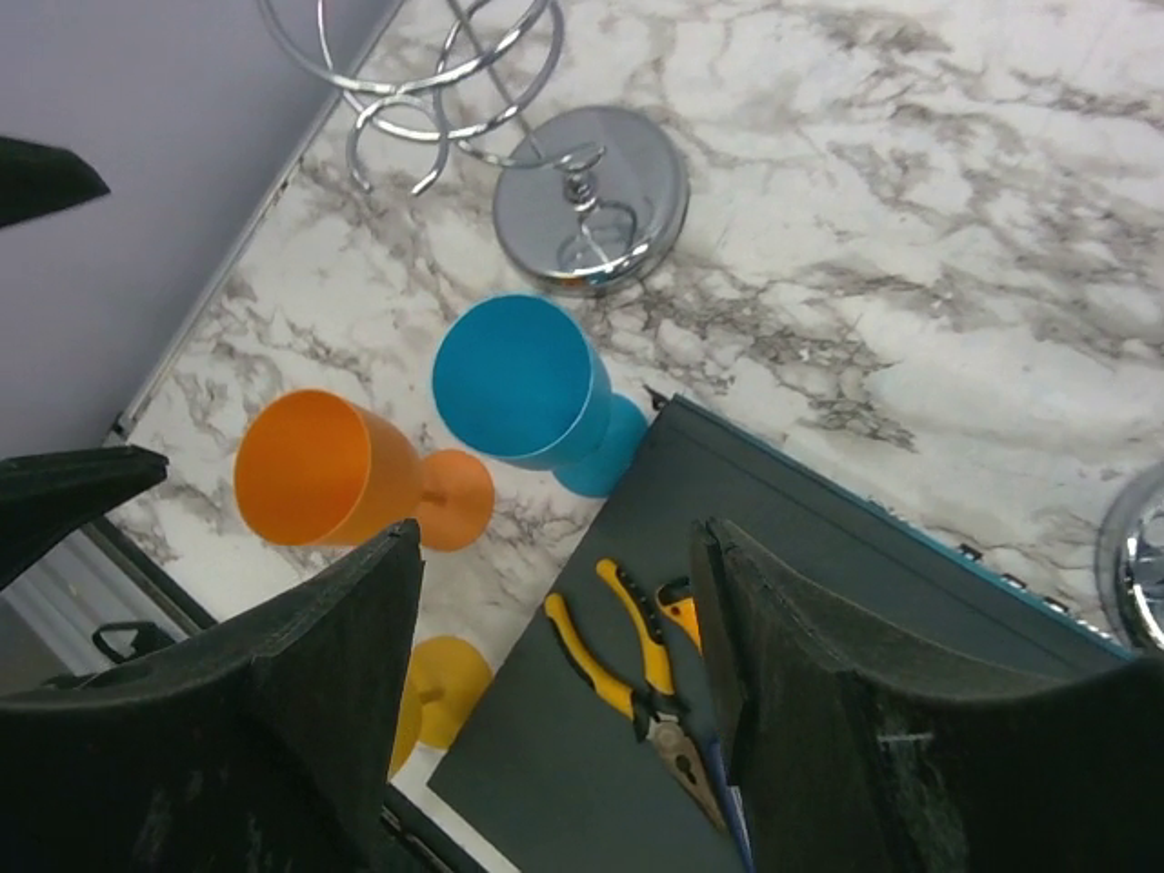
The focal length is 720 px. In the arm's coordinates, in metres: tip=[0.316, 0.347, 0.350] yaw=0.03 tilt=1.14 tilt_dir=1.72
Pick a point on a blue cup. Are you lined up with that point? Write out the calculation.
Blue cup: at (522, 395)
Where the gripper would land if lowered vertically: (722, 593)
Gap right in the picture ≈ -0.097 m
Gap up in the picture ≈ 0.111 m
Picture right, in the arm's axes = (cos(yaw), sin(yaw)) = (cos(0.03), sin(0.03)) = (1.000, 0.030)
Picture up, in the arm's axes = (-sin(yaw), cos(yaw)) = (-0.030, 1.000)
Move = gap right × picture right + gap up × picture up = -0.097 × (1.000, 0.030) + 0.111 × (-0.030, 1.000) = (-0.100, 0.108) m
Target = tip + move = (0.316, 0.347) + (-0.100, 0.108) = (0.216, 0.455) m
Distance to move = √((-0.100)² + 0.108²) = 0.147 m
Lined up (within 0.02 m)? 0.147 ≥ 0.02, so no
